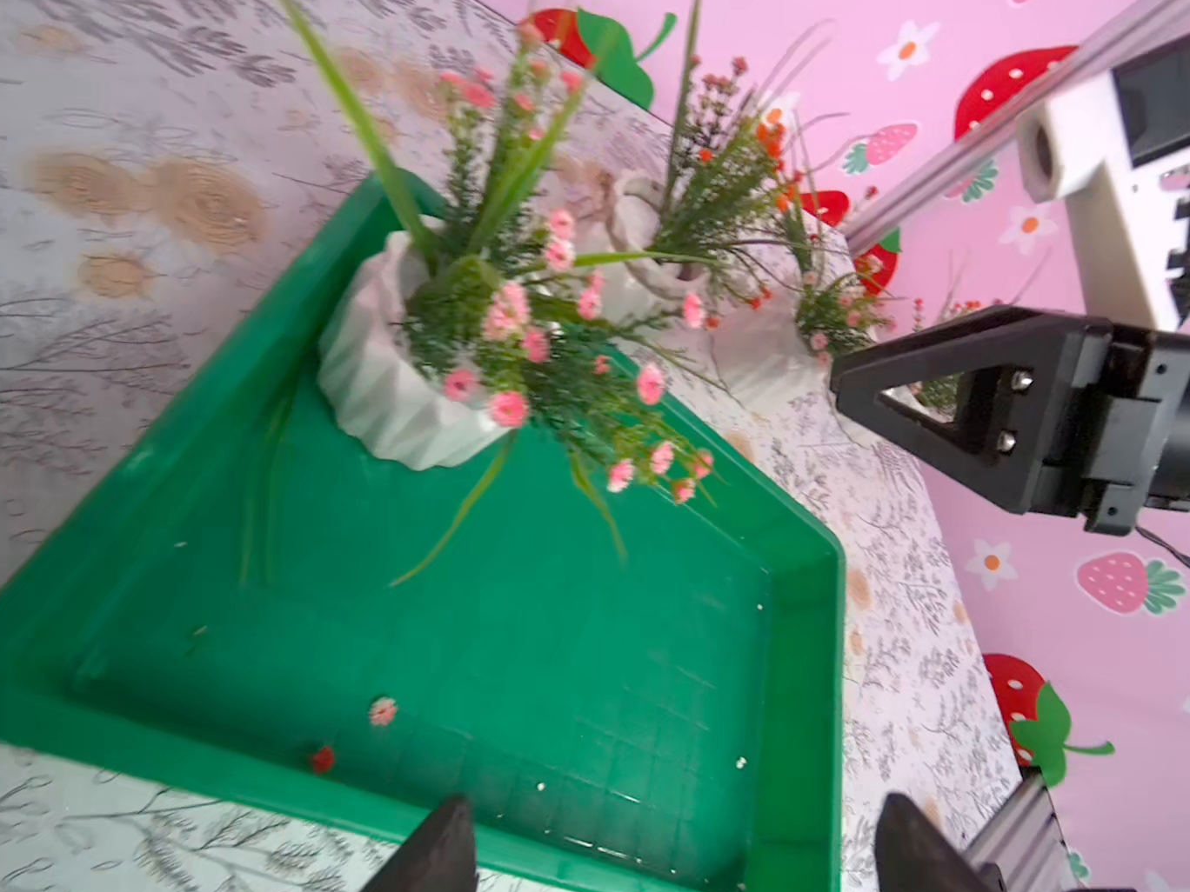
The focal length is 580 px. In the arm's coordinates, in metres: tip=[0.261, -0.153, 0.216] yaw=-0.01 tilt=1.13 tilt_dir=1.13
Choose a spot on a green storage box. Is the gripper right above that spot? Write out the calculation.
Green storage box: pixel (618, 701)
Where the gripper would land: (388, 820)
Gap right in the picture ≈ 0.130 m
Gap up in the picture ≈ 0.055 m
Picture right, in the arm's axes = (cos(yaw), sin(yaw)) = (cos(-0.01), sin(-0.01)) = (1.000, -0.010)
Picture up, in the arm's axes = (-sin(yaw), cos(yaw)) = (0.010, 1.000)
Move = gap right × picture right + gap up × picture up = 0.130 × (1.000, -0.010) + 0.055 × (0.010, 1.000) = (0.131, 0.054) m
Target = tip + move = (0.261, -0.153) + (0.131, 0.054) = (0.392, -0.099) m
Length of the move = √(0.131² + 0.054²) = 0.142 m
Lined up (within 0.02 m)? 0.142 ≥ 0.02, so no
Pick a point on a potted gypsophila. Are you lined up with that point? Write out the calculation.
Potted gypsophila: pixel (468, 342)
Where the gripper would land: (388, 820)
Gap right in the picture ≈ -0.027 m, after correcting for the viewing angle (in raw pixels, the point is right of the landing spot)
Gap up in the picture ≈ 0.126 m
Picture right, in the arm's axes = (cos(yaw), sin(yaw)) = (cos(-0.01), sin(-0.01)) = (1.000, -0.010)
Picture up, in the arm's axes = (-sin(yaw), cos(yaw)) = (0.010, 1.000)
Move = gap right × picture right + gap up × picture up = -0.027 × (1.000, -0.010) + 0.126 × (0.010, 1.000) = (-0.026, 0.126) m
Target = tip + move = (0.261, -0.153) + (-0.026, 0.126) = (0.235, -0.027) m
Length of the move = √((-0.026)² + 0.126²) = 0.129 m
Lined up (within 0.02 m)? 0.129 ≥ 0.02, so no
